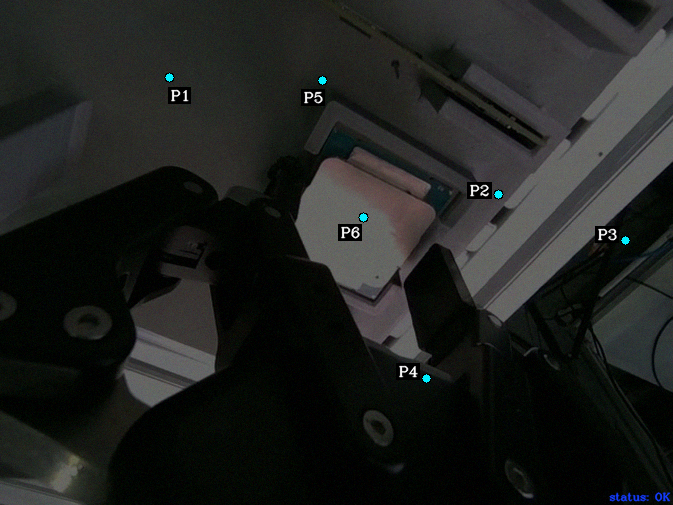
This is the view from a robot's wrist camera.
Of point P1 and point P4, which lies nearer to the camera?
Point P4, I think.
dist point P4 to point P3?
It comes to 1290 mm.
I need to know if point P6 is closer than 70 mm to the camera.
no
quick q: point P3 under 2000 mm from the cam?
yes
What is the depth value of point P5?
Close to 131 mm.
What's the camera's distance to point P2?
151 mm from the camera.
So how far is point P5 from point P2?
Close to 75 mm.
